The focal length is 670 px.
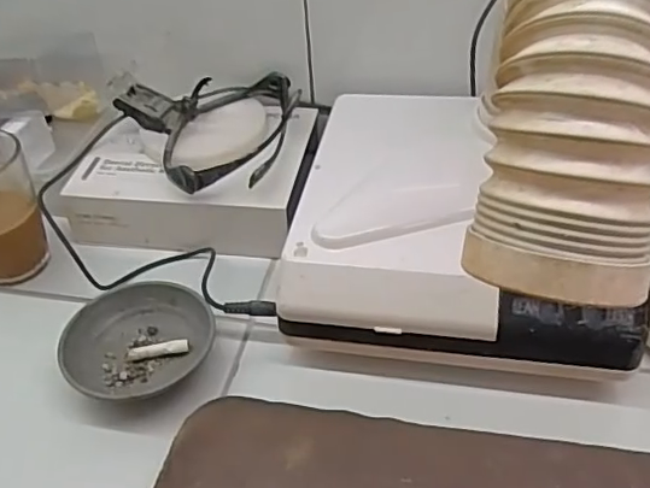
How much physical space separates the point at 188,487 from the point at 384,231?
0.563ft

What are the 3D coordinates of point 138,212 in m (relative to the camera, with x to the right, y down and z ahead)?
(-0.131, -0.022, 0.465)

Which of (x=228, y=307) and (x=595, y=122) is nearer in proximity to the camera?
(x=595, y=122)

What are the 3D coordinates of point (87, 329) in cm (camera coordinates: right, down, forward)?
(-14.5, 5.2, 40.5)

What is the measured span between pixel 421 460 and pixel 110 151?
0.318 metres

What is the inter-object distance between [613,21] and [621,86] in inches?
0.80

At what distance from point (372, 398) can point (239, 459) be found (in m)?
0.081

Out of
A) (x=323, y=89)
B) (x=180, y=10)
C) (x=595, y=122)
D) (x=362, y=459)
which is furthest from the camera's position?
(x=180, y=10)

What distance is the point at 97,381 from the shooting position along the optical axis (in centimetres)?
38.3

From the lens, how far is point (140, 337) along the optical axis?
414 mm

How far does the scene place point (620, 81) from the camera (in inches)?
8.16

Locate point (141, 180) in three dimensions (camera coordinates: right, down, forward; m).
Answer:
(-0.130, -0.045, 0.473)

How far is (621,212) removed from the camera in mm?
215

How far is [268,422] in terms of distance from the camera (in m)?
0.366

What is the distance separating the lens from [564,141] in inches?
8.37

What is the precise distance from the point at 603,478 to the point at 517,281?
0.544 feet

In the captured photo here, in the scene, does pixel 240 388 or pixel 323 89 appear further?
pixel 323 89

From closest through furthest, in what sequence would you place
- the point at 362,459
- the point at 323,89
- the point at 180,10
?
the point at 362,459 → the point at 323,89 → the point at 180,10

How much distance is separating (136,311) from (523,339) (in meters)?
0.234

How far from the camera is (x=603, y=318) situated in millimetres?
342

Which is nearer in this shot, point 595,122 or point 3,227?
point 595,122

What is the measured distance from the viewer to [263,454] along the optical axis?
0.350 meters

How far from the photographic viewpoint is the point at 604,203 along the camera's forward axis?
0.214 metres
